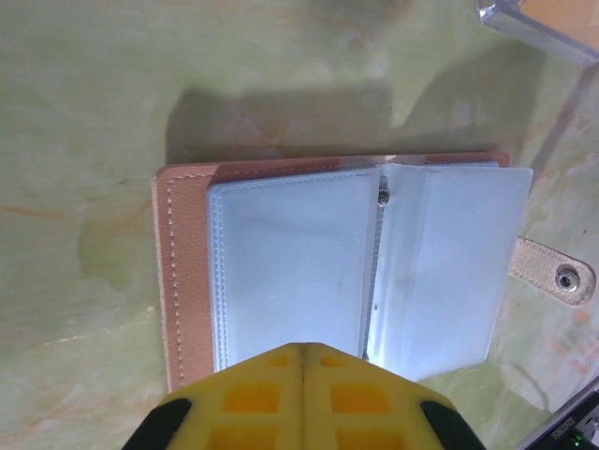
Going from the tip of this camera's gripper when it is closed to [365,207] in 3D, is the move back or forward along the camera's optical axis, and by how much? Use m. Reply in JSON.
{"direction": "forward", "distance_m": 0.029}

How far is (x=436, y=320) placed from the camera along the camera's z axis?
0.159 metres

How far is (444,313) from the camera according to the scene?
159 mm

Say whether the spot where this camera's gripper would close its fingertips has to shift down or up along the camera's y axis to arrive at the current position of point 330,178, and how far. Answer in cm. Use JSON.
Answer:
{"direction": "up", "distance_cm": 4.4}

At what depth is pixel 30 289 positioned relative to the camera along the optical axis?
0.284 feet

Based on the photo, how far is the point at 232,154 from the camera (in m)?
0.105

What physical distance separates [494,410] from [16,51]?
332 mm

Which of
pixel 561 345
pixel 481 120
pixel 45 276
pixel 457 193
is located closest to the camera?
pixel 45 276

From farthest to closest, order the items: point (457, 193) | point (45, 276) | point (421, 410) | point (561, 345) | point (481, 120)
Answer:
point (561, 345)
point (481, 120)
point (457, 193)
point (45, 276)
point (421, 410)

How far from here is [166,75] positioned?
90 millimetres

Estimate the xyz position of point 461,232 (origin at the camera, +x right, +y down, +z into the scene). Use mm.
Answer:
(64, 3, 145)

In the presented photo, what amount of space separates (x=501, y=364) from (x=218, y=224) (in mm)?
243

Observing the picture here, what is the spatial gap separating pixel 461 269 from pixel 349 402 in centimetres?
10.1

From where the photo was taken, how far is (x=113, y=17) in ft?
0.265

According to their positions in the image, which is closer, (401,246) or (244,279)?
(244,279)

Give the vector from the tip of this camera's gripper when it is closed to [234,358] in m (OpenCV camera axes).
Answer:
(-0.021, 0.012, 0.019)

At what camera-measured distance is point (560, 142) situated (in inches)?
8.25

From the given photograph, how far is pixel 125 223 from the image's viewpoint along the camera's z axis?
3.71 inches

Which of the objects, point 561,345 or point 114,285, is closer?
point 114,285

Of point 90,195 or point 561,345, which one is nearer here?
point 90,195

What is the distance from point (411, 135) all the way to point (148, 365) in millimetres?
121

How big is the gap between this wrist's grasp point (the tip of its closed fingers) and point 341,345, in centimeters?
4.7

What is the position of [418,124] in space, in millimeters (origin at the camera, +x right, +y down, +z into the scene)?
(46, -39, 142)

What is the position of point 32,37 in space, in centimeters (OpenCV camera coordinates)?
(-5.5, -3.8, 7.5)

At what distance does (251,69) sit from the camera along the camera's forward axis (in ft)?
0.331

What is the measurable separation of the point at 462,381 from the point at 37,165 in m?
0.243

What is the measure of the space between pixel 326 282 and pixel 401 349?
5.9cm
